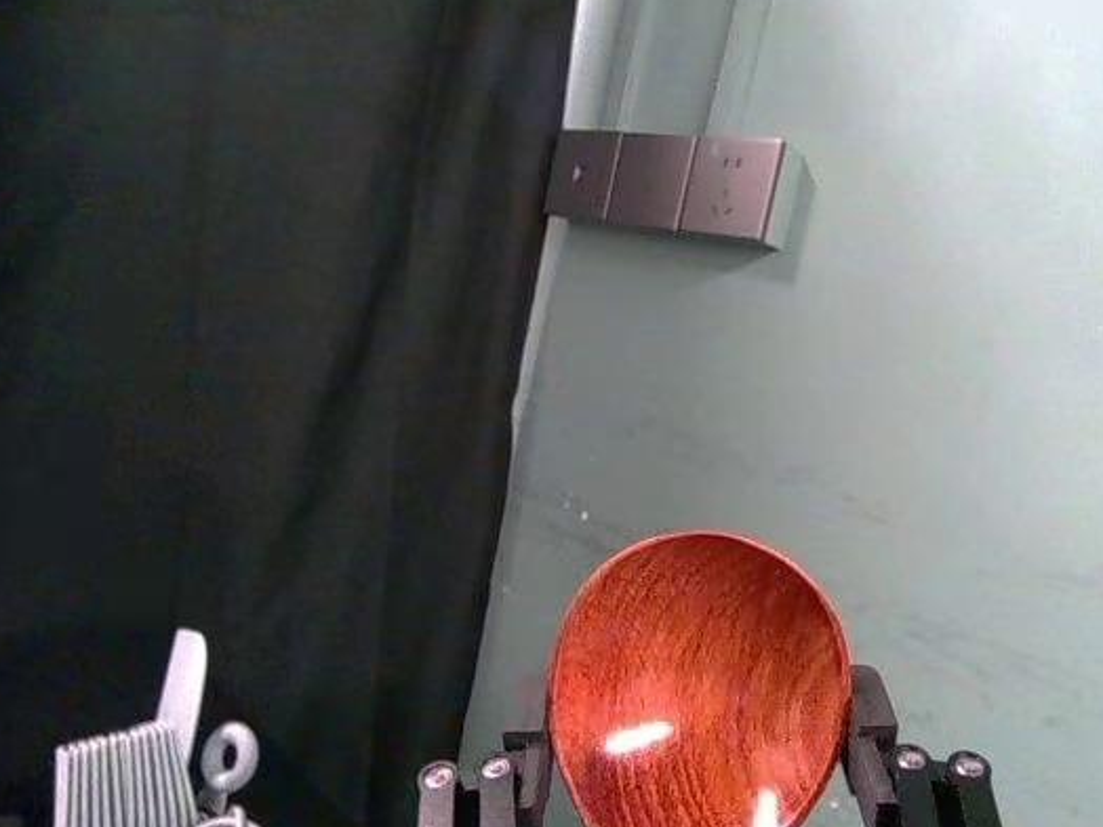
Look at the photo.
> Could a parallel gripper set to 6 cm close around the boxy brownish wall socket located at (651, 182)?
No
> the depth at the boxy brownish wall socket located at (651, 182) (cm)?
Roughly 75.3 cm.
